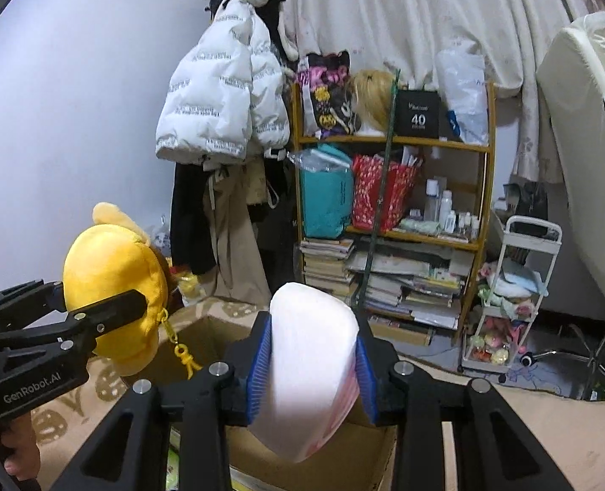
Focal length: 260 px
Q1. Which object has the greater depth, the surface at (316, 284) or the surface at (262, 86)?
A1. surface at (316, 284)

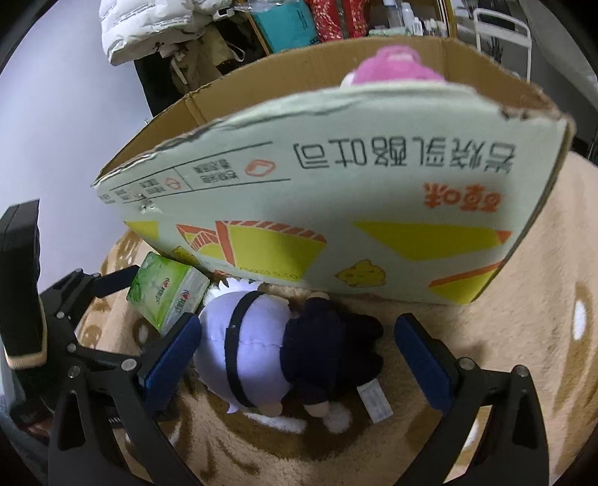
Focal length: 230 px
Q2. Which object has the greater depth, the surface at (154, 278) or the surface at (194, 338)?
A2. surface at (154, 278)

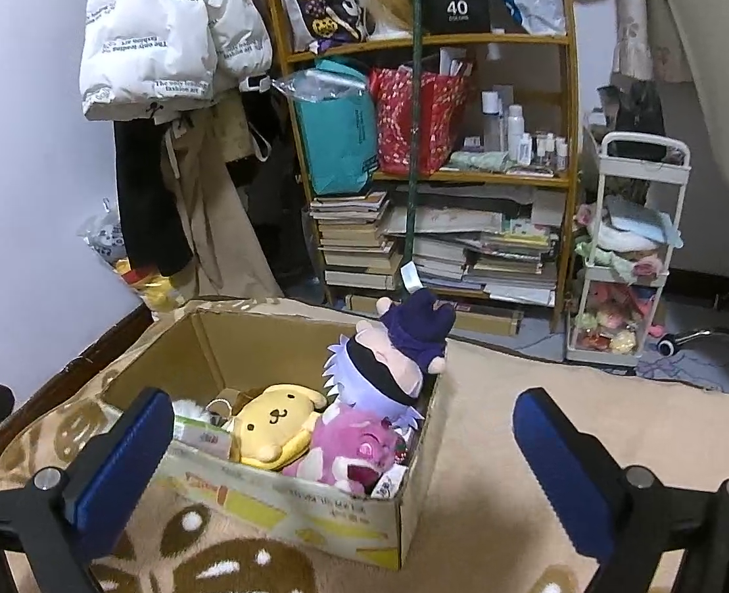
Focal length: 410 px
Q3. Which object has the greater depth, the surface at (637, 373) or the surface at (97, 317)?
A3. surface at (97, 317)

